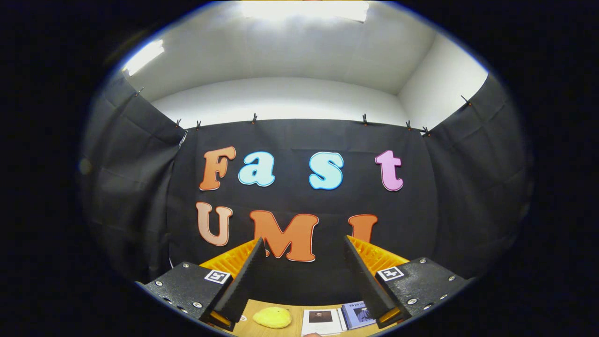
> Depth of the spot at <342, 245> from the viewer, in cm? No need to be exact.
58 cm.
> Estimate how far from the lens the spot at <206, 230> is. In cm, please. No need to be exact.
70 cm.
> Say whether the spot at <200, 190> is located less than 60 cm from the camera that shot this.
No.
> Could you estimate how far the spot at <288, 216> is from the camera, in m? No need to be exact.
0.66 m.
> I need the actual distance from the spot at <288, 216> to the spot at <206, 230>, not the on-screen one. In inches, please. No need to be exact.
20 in.
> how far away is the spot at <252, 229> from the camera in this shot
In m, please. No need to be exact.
0.67 m.
